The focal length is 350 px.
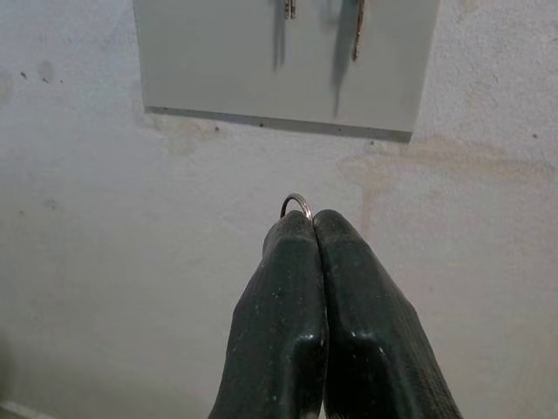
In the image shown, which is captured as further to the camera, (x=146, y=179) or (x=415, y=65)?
(x=146, y=179)

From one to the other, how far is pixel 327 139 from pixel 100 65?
10.68 inches

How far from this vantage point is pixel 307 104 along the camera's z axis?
338 millimetres

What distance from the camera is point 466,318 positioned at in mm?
379

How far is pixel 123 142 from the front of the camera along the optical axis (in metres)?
0.430

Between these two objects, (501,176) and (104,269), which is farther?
(104,269)

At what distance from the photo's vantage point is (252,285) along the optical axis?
0.068 meters

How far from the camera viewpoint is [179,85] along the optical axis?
0.376m

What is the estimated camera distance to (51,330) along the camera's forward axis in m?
0.647

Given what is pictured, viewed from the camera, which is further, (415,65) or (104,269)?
(104,269)

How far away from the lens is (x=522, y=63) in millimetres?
279

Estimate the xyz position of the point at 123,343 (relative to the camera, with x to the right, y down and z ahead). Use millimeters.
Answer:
(-261, 227, 588)

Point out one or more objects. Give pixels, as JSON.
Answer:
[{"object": "metal ring", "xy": [296, 203]}]

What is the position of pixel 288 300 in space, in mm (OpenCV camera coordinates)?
(1, 16, 61)

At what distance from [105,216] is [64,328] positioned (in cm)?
28.7

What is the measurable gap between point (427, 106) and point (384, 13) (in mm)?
86

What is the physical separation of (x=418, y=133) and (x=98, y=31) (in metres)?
0.351

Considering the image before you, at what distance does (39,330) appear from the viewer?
2.171ft
